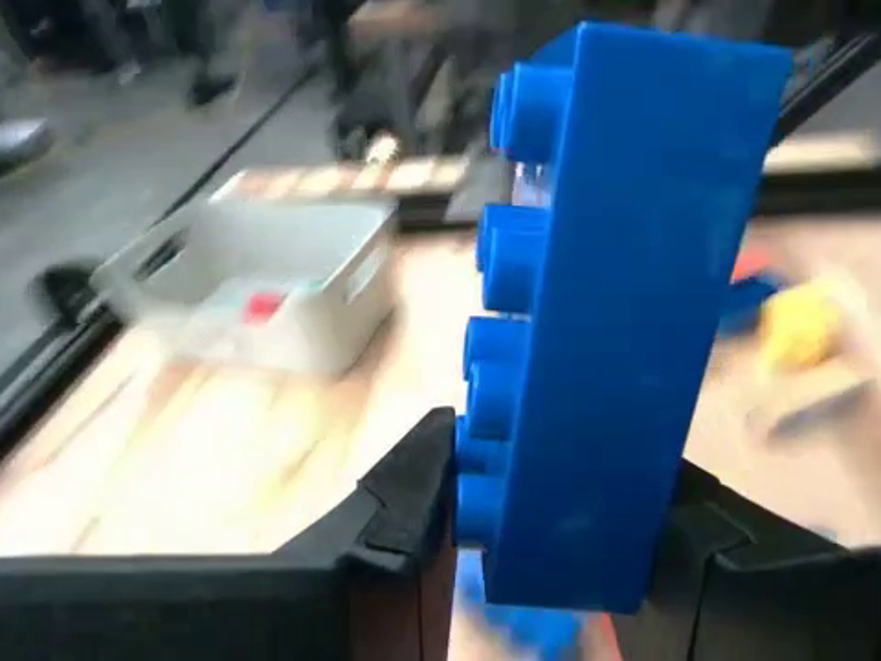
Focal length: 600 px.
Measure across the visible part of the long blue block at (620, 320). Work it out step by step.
Real size ≈ 2.5 cm
Endpoints: (484, 284), (710, 345)
Size in the image = √((710 - 484)² + (345 - 284)²) = 234 px
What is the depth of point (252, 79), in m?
4.294
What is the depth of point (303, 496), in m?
0.356
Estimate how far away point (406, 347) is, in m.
0.459
